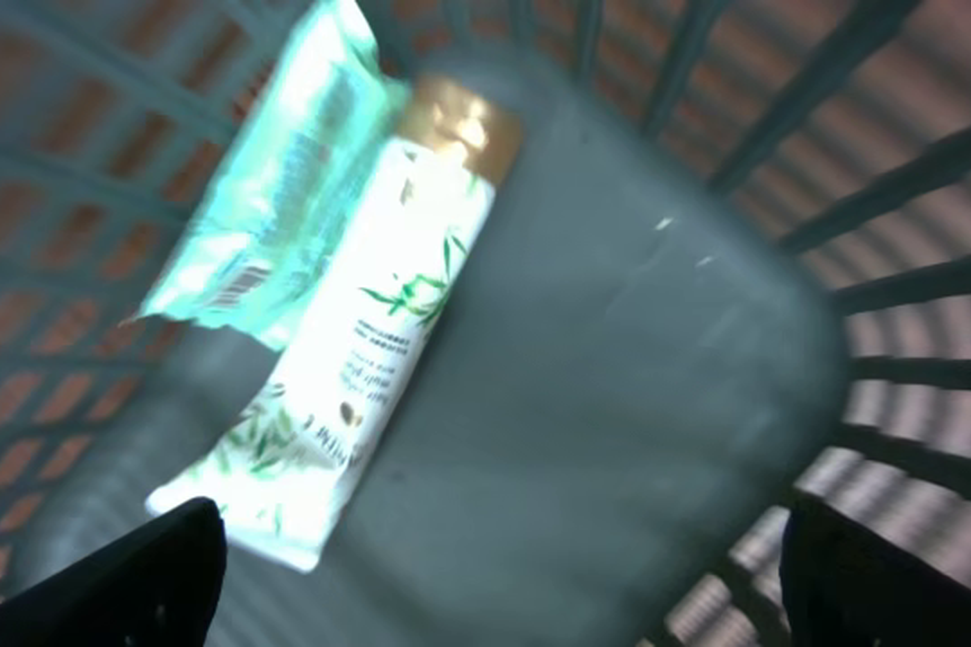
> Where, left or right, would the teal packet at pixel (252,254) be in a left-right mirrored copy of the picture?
right
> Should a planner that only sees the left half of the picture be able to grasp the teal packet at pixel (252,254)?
yes
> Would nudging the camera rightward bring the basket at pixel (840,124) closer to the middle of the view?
yes
